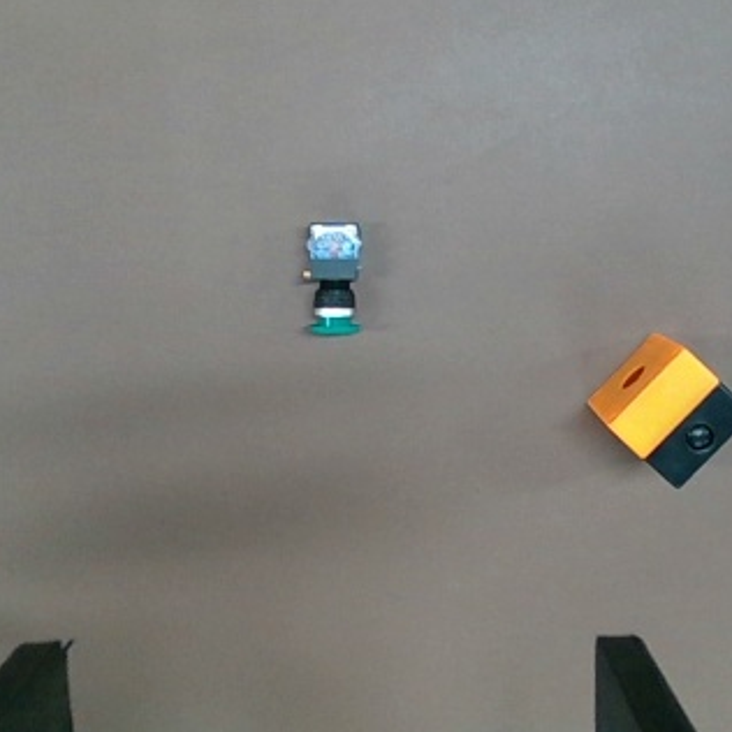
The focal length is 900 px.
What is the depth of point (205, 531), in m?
0.679
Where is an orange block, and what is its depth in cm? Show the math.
Pixel: (661, 381)
Edge pixels: (614, 434), (690, 352)
Apparent size = √((690 - 614)² + (434 - 352)²) = 112 px
Actual size ≈ 7.2 cm
Distance from the camera = focal length × actual size / apparent size = 900 × 7.2 / 112 = 57.9 cm
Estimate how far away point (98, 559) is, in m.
0.683
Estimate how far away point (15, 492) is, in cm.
67.6
